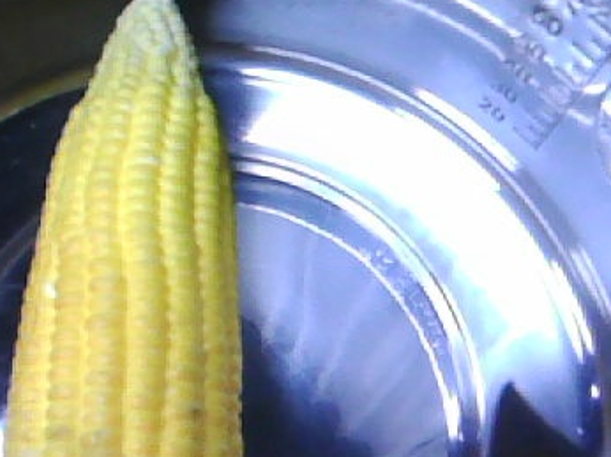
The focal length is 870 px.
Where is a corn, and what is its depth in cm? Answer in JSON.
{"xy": [124, 406], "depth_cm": 16.0}
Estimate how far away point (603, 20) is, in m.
0.17
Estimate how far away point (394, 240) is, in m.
0.23
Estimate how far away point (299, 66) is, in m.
0.23
